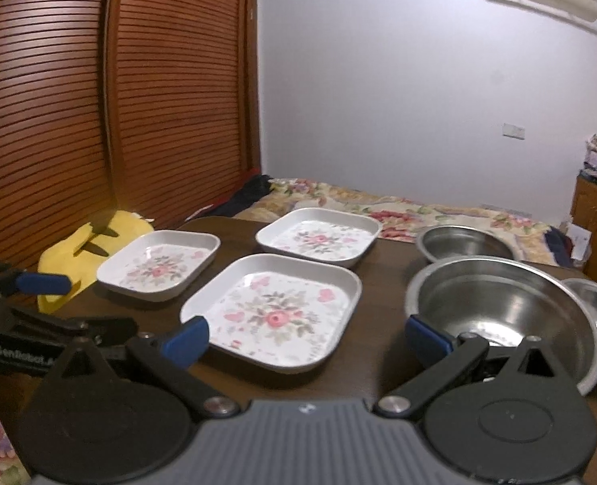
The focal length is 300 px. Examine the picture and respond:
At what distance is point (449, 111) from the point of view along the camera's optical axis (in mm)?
1752

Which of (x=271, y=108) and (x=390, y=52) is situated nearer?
(x=390, y=52)

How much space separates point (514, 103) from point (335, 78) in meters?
1.344

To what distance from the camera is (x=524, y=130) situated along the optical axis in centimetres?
154.2

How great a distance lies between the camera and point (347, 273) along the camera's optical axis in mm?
322

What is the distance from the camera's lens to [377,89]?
189.9 centimetres

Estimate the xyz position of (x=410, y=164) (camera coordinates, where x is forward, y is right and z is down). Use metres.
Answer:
(2.031, 0.817, -0.577)

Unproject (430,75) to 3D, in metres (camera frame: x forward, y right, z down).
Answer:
(1.702, 0.912, -1.182)

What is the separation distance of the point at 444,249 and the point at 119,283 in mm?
444

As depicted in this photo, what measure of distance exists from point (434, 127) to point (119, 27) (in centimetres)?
196.4

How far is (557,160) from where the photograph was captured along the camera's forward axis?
4.885ft

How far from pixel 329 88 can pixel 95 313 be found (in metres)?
2.208

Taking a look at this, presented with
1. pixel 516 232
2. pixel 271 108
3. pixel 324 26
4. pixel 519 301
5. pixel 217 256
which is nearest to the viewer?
pixel 519 301

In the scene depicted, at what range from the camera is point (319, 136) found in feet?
7.330

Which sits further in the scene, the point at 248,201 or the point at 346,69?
the point at 346,69

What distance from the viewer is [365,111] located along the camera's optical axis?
6.579 feet

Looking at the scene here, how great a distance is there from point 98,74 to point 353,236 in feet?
2.851

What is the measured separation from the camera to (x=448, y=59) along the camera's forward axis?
5.221ft

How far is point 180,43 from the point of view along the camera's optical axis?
2.810ft

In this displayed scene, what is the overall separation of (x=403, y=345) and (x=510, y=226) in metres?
1.248

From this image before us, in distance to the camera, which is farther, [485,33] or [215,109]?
[485,33]

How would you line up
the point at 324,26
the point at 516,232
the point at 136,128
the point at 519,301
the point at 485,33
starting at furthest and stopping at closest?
the point at 324,26 → the point at 485,33 → the point at 516,232 → the point at 136,128 → the point at 519,301

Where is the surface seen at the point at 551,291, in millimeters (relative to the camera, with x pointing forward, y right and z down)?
(219, 258, 48)
